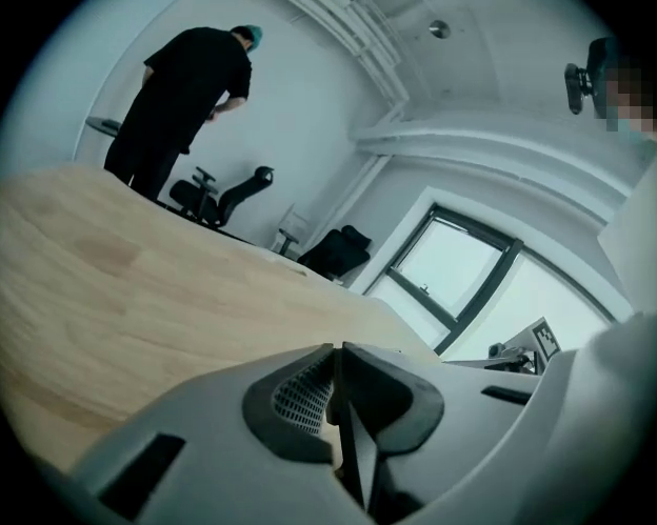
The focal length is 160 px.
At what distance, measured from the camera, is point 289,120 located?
1.406m

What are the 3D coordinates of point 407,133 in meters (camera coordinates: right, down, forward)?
(0.701, -1.163, 1.105)

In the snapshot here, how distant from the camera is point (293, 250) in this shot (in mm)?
1932

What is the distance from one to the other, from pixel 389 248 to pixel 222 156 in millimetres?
1971

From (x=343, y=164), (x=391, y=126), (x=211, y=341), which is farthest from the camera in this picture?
(x=343, y=164)

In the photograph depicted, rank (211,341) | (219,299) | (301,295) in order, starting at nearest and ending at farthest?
(211,341) → (219,299) → (301,295)

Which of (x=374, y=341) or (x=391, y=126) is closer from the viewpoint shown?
(x=374, y=341)

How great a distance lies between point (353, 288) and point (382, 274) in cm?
37.2

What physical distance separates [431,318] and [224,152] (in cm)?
255.5

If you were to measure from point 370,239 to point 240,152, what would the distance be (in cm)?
165.5

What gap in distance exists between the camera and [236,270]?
0.286 metres

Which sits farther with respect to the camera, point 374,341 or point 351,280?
point 351,280

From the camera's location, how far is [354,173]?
2068 millimetres

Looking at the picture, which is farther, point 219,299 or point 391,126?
point 391,126

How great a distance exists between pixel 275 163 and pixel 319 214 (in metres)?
0.868

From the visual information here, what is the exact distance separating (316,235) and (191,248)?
173.8 centimetres

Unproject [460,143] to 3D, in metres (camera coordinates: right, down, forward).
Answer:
(1.032, -0.947, 0.858)

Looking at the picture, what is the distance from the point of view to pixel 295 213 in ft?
6.563

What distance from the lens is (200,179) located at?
917 mm

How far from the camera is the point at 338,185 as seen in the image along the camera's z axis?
2.074 metres

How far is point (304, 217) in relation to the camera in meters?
2.101

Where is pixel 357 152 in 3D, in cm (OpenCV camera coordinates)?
(39.2, -152.9, 192.9)

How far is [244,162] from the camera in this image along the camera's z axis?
1.447 m
